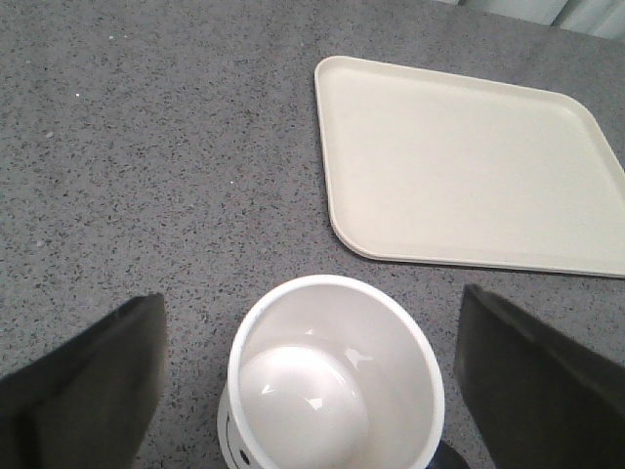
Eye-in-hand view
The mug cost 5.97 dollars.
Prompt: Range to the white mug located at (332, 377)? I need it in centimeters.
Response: ~28.6 cm.

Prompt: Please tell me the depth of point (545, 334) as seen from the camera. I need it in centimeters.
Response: ~8.2 cm.

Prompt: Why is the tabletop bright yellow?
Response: It isn't; it's speckled grey.

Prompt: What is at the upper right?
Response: It is a shallow cream-coloured tray with rounded corners.

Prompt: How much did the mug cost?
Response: The mug cost 5.97 dollars.

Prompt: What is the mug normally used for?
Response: Holding drinks

